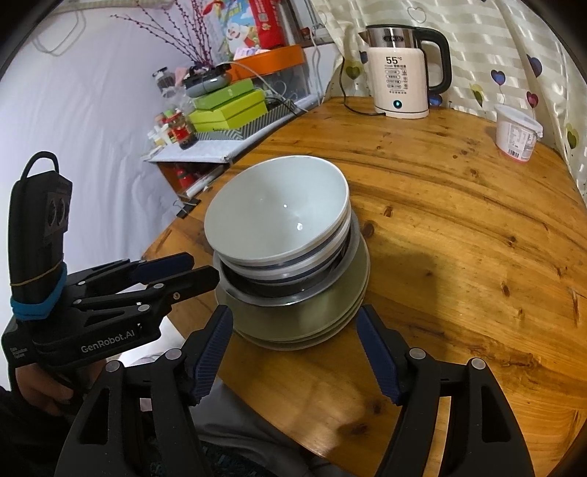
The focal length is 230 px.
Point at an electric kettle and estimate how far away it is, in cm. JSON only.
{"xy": [400, 93], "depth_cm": 37.2}
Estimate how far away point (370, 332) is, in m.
0.093
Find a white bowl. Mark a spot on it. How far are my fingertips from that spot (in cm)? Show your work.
Where the fingertips would meet: at (294, 311), depth ≈ 12.9 cm
White bowl: at (282, 206), depth ≈ 20.9 cm
Forward = object depth − fingertip depth = 20.9 − 12.9 = 8.0 cm
Right of the fingertips ≈ -1.1 cm
Down from the fingertips ≈ -7.7 cm
Distance = √(forward² + right² + down²) = √(8.0² + (-1.1)² + (-7.7)²) = 11.2 cm
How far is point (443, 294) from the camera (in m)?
0.175
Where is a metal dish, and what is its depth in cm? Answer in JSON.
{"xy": [306, 290], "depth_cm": 15.0}
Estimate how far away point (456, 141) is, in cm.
31.8
